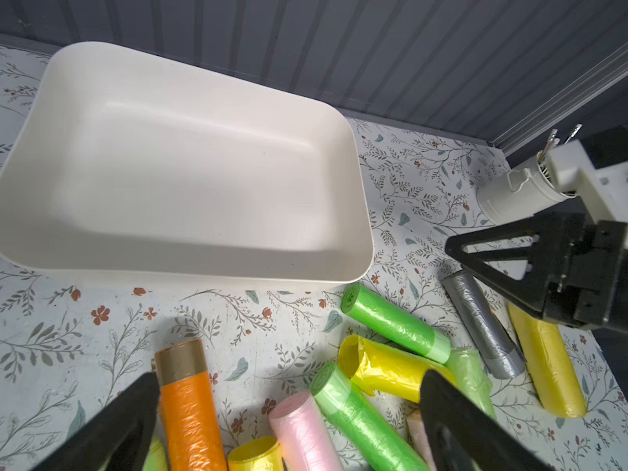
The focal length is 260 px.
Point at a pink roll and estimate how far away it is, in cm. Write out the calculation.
Pixel: (296, 420)
Endpoints: (281, 447), (326, 429)
Size in pixels = √((326 - 281)² + (447 - 429)²) = 48 px
Real size ≈ 4.5 cm
Depth = focal length · real size / size in pixels = 260 · 4.5 / 48 = 24.4 cm
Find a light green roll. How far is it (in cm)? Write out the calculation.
Pixel: (346, 408)
Endpoints: (350, 441), (380, 414)
Size in pixels = √((380 - 350)² + (441 - 414)²) = 40 px
Real size ≈ 3.9 cm
Depth = focal length · real size / size in pixels = 260 · 3.9 / 40 = 25.4 cm
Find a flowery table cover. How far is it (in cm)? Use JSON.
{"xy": [30, 349], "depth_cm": 23.9}
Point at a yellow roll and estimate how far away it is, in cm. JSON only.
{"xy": [378, 367], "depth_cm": 29.0}
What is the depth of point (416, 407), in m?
0.336
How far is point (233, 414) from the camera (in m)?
0.271
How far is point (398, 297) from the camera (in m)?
0.392
